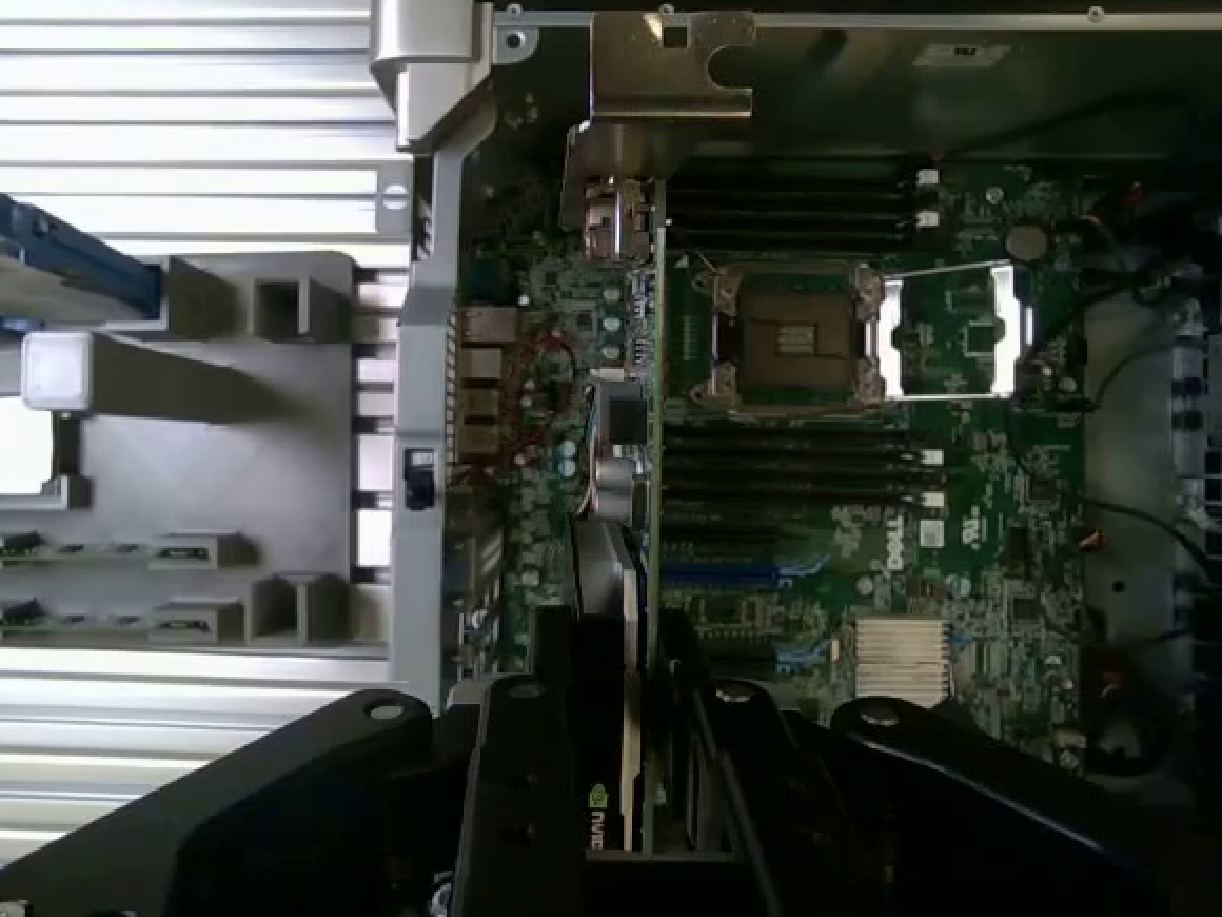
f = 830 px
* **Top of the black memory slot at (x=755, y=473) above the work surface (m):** 0.02
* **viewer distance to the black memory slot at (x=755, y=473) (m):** 0.41
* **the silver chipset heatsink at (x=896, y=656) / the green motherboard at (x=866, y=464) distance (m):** 0.09
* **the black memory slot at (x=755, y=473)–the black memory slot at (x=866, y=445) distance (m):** 0.06
